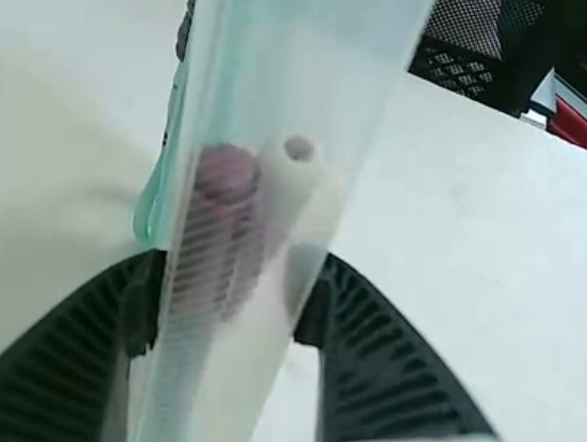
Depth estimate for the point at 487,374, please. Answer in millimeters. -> 288 mm from the camera.
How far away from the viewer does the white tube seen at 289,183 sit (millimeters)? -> Around 107 mm.
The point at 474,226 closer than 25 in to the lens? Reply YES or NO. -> YES
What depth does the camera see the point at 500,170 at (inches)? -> About 16.0 in.
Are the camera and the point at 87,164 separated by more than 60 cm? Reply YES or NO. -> NO
